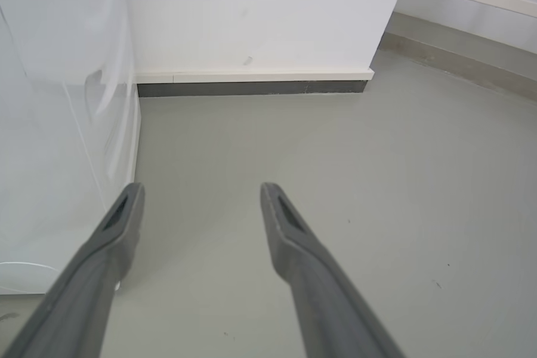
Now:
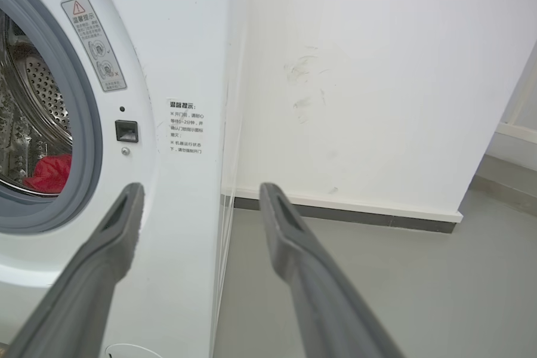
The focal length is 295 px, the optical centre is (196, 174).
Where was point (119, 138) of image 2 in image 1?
out of view
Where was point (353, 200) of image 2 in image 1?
[268, 69]
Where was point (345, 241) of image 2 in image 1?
[261, 114]
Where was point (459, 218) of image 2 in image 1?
[370, 75]
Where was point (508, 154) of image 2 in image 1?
[416, 9]
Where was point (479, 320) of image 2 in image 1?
[385, 167]
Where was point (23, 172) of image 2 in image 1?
out of view
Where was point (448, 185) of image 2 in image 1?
[361, 39]
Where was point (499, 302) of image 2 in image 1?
[403, 149]
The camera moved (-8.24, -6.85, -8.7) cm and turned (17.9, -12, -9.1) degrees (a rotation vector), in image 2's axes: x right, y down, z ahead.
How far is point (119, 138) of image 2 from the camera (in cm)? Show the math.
Match in image 1: out of view, so can't triangulate
Depth ≈ 30.0 cm
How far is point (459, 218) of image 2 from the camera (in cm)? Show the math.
Match in image 1: (370, 75)
Lens distortion: too large to triangulate
Depth ≈ 84.1 cm
